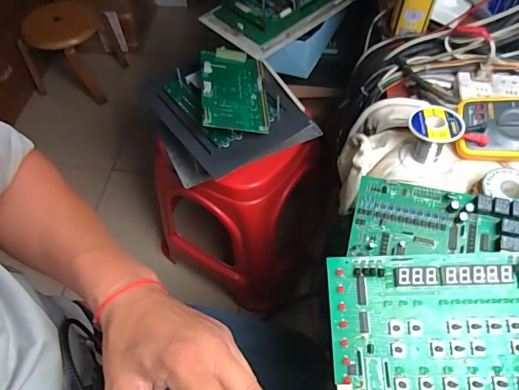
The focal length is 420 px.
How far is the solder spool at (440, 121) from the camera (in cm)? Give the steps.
Opposite edges: (408, 118), (465, 131)
True size ≈ 7.3 cm
Size in the image = sqrt((465 - 408)^2 + (131 - 118)^2) = 58 px
Depth = focal length * true size / size in the image = 420 * 7.3 / 58 = 52.9 cm
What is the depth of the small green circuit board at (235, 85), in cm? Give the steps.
Opposite edges: (233, 50), (233, 130)
True size ≈ 15.2 cm
Size in the image = 130 - 50 = 80 px
Depth = focal length * true size / size in the image = 420 * 15.2 / 80 = 79.8 cm
